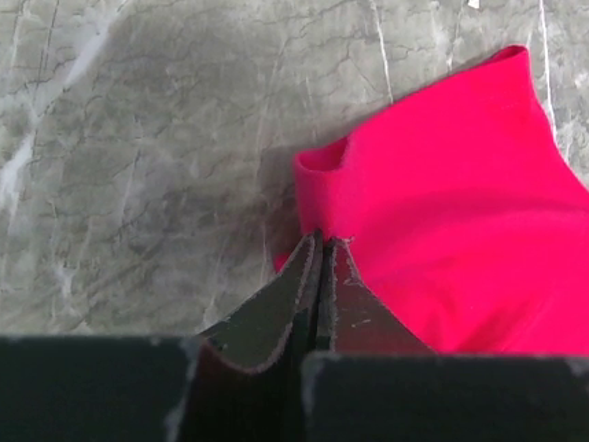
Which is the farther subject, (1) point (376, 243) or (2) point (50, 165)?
(1) point (376, 243)

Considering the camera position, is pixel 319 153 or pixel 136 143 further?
pixel 319 153

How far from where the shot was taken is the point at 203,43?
0.173 m

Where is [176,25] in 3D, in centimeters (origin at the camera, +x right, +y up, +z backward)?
(-3.7, 6.1, -16.8)

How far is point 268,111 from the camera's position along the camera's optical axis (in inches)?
7.35

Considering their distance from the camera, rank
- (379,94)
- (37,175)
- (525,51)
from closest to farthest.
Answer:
(37,175), (379,94), (525,51)

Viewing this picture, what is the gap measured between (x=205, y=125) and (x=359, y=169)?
5.7 centimetres

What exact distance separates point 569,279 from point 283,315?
0.793 feet

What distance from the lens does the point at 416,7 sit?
20.9cm

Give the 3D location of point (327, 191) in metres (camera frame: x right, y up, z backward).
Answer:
(0.011, 0.010, -0.178)

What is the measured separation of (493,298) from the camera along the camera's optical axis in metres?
0.253

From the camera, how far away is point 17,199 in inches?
6.16

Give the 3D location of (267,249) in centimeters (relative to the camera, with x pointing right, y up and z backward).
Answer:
(-0.9, -1.0, -19.5)

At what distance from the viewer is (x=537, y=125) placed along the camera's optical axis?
0.792 feet

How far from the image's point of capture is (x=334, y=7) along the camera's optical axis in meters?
0.192

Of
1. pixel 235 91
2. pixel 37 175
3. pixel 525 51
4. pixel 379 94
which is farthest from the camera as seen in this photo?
pixel 525 51

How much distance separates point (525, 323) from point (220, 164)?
0.179 meters

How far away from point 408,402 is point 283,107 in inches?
6.51

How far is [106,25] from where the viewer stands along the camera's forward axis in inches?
6.26

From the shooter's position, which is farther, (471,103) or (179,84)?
(471,103)

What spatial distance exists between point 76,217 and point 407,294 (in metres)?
0.131

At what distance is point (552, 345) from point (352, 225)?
0.525 feet

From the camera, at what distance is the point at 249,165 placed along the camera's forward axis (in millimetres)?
186
